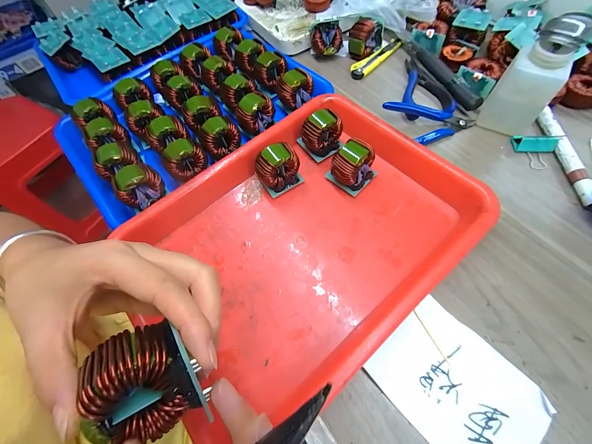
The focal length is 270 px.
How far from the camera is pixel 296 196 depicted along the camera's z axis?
32.1cm

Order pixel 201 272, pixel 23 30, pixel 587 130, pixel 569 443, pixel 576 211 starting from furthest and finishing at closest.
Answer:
pixel 23 30 > pixel 587 130 > pixel 576 211 > pixel 569 443 > pixel 201 272

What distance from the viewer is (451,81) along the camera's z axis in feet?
1.214

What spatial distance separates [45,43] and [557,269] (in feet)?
2.627

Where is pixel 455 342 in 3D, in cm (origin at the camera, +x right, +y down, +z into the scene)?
(14.2, 10.8, 23.7)

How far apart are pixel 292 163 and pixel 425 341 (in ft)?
0.716

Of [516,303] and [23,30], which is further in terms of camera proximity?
[23,30]

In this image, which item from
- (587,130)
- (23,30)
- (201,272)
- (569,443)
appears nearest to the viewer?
(201,272)

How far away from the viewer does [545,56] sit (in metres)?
0.278

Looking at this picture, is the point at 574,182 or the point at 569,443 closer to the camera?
the point at 569,443

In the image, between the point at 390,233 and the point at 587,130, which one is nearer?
the point at 390,233

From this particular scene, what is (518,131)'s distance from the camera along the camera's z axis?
1.094 ft

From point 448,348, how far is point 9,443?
311mm

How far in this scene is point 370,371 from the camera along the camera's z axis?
0.225 m

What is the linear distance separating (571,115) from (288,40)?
41.9 cm

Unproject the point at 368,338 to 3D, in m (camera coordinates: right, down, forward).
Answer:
(0.058, 0.092, 0.211)

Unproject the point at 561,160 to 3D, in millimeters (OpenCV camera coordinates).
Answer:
(314, -73, 315)

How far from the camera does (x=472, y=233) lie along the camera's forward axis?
0.809 ft

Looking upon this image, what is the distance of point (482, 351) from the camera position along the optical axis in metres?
0.232

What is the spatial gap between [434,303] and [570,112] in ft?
1.119

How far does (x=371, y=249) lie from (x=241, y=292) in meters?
0.143

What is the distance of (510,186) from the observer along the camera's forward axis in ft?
1.022

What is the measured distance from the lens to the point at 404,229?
290mm
